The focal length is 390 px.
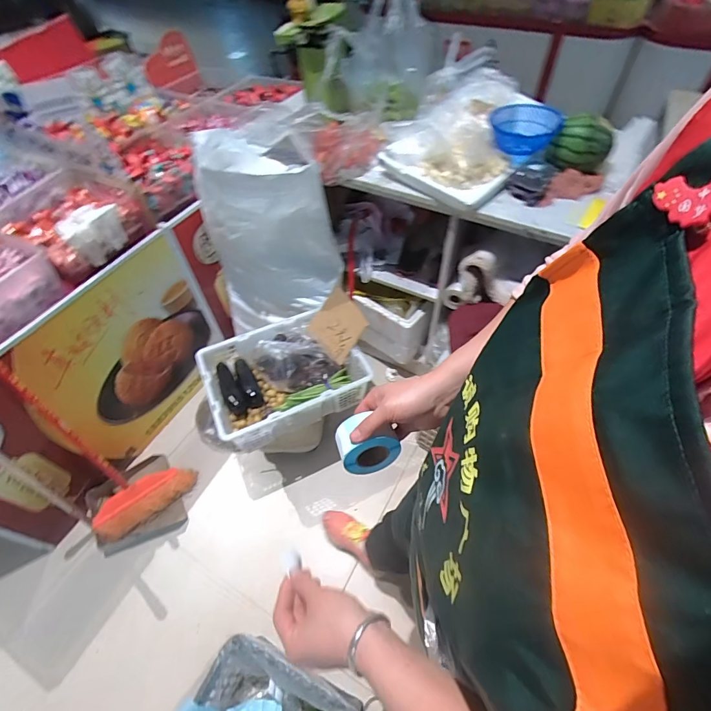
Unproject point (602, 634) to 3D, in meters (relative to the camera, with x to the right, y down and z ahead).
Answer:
(0.101, 0.114, 0.158)

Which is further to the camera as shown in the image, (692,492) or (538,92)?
(538,92)

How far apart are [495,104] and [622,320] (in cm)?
106.7

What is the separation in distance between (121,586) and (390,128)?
148.1 cm

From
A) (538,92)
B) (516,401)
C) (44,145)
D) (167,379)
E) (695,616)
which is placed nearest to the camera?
(695,616)

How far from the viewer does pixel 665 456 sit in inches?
5.96

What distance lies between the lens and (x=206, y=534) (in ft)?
4.112

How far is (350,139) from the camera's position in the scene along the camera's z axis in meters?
1.004

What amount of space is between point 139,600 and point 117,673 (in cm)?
16.5

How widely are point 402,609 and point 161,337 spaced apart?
1.142 metres

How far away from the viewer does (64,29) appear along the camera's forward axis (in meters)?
1.438

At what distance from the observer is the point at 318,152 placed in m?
1.028

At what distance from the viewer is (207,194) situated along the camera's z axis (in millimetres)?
1042

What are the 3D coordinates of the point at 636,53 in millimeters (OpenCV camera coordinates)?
(1401, -1504, 1937)

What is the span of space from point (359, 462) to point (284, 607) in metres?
0.169

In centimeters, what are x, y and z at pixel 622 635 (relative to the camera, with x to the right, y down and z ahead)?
(10.4, 10.9, 15.2)

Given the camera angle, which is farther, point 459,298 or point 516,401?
point 459,298

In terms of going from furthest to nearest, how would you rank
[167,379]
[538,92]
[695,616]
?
1. [538,92]
2. [167,379]
3. [695,616]

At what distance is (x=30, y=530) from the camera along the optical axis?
1.118m

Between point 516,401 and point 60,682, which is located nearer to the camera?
point 516,401

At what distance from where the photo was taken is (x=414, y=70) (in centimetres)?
113.6

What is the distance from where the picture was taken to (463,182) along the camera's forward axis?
3.143 ft

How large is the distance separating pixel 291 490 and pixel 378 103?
1.199 metres
